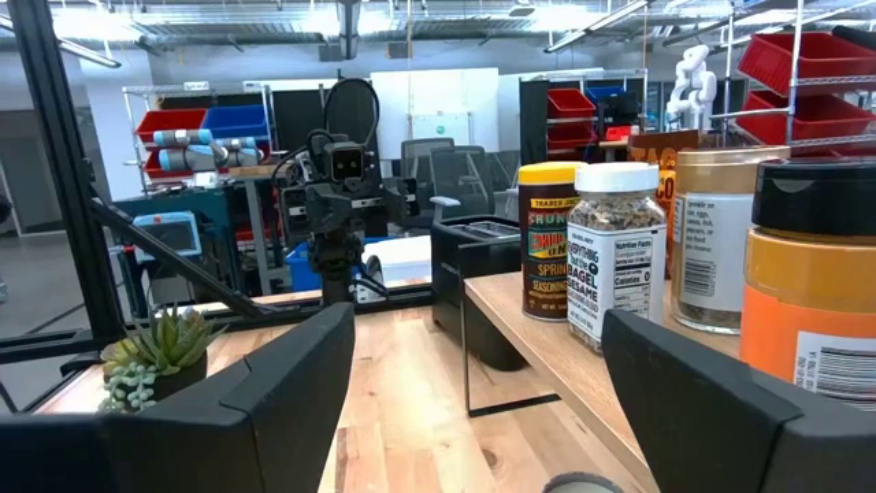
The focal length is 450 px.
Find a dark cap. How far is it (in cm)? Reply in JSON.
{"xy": [813, 192], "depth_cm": 13.2}
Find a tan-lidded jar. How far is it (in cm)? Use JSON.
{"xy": [716, 173], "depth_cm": 25.1}
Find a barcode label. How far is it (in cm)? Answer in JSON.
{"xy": [835, 371], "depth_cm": 13.5}
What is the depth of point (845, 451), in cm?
5.1
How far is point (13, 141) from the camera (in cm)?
464.8
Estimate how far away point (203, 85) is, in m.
4.619
